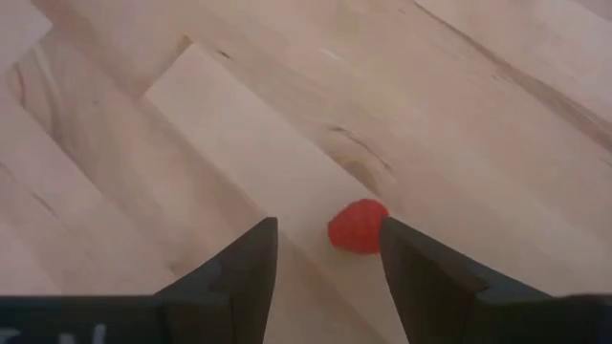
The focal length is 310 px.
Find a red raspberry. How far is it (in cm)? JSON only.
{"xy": [354, 228], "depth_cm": 13.3}
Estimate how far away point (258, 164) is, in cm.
15.6
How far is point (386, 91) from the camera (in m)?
0.156
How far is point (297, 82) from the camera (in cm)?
16.2
